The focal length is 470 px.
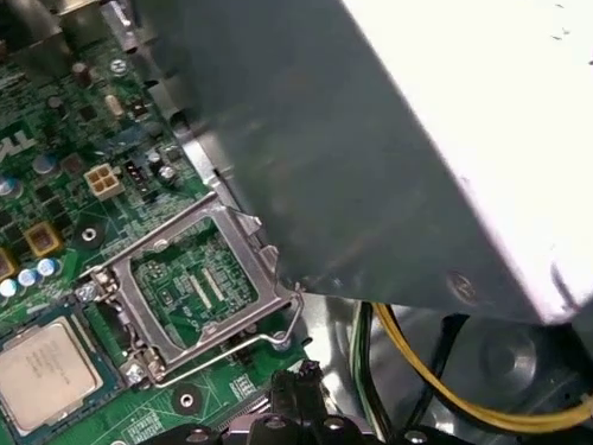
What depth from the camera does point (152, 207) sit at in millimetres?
188

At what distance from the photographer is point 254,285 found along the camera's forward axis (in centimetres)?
19.1

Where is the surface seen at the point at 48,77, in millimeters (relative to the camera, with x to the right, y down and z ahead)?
(-101, -59, 183)

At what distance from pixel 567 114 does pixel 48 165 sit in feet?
0.557

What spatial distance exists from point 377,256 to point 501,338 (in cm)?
16.1

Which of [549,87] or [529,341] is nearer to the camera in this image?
[549,87]

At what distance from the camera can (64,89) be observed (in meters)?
0.185

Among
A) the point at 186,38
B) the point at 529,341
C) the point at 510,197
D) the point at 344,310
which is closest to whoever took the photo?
the point at 510,197

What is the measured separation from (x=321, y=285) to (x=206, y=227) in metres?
0.063

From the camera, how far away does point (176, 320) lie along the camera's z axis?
185mm

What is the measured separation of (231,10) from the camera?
9.4cm

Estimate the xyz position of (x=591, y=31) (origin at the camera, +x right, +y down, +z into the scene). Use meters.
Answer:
(0.042, -0.027, 0.068)

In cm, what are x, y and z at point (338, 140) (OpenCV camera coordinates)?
(0.7, -1.5, 8.4)

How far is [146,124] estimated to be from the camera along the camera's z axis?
19.2 centimetres

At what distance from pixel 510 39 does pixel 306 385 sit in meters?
0.100

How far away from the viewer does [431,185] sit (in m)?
0.067

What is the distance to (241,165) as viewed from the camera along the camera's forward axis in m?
0.161

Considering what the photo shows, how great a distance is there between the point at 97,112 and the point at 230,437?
0.141 m

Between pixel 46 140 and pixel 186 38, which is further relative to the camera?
pixel 46 140

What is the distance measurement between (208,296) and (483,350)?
0.432 ft

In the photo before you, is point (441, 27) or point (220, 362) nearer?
point (441, 27)

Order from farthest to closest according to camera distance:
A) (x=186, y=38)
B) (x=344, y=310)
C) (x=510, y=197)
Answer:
1. (x=344, y=310)
2. (x=186, y=38)
3. (x=510, y=197)

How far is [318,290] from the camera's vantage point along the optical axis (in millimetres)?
159
